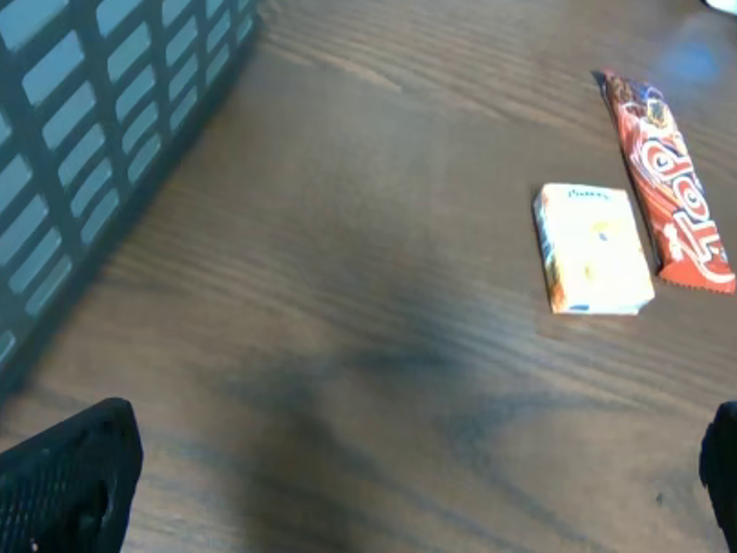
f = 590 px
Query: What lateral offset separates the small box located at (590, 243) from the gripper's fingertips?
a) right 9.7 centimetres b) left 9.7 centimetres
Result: a)
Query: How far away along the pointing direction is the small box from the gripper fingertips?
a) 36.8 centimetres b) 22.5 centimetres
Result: b)
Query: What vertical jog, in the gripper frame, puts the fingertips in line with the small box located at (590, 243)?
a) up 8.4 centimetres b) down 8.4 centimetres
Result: b)
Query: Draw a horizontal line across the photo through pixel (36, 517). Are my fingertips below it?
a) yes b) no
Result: b)
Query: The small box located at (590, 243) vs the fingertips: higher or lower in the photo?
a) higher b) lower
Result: a)
